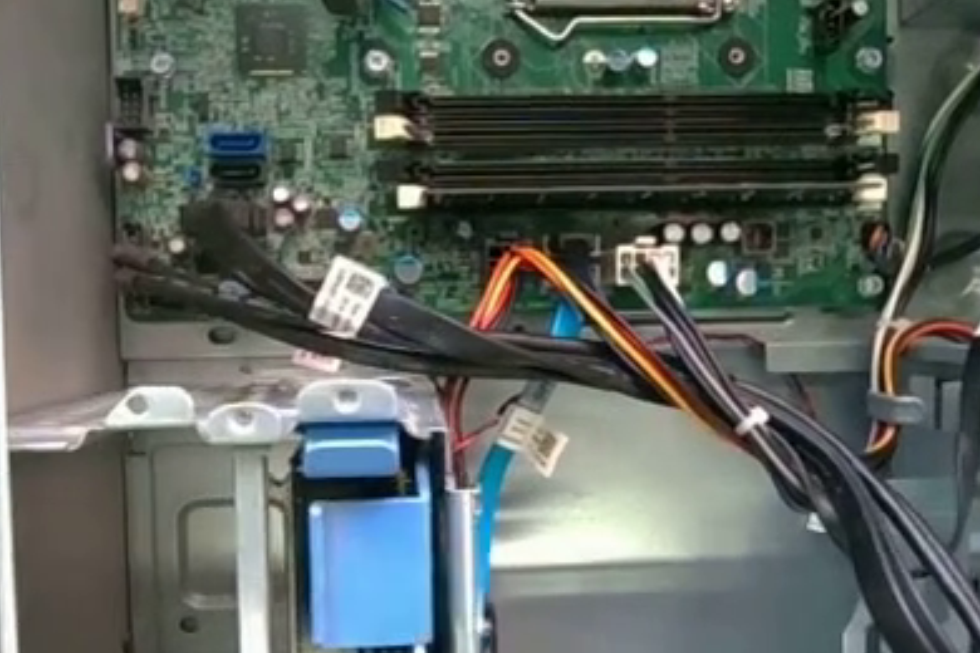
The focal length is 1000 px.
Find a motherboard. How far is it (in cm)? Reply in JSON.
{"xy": [453, 6], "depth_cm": 31.1}
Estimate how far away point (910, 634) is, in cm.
22.1
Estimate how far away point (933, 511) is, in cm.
26.8
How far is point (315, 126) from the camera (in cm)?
31.0
